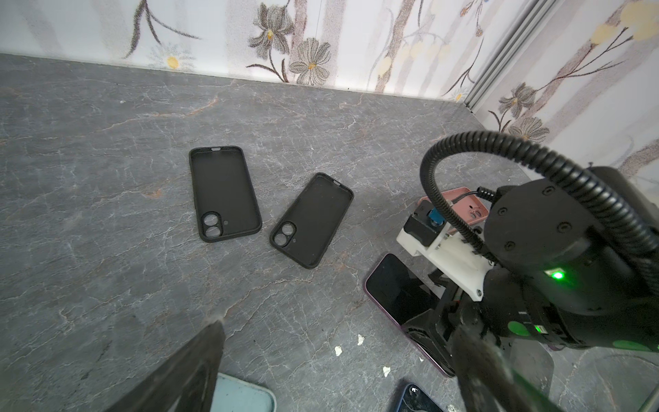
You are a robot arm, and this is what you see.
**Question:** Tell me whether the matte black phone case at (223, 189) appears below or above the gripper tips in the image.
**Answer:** Above

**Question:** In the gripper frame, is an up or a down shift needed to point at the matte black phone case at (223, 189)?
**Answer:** Down

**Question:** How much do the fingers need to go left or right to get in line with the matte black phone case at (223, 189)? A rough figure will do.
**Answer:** Left by 16 centimeters

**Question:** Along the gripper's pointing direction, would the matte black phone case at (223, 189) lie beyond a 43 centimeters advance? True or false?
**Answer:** False

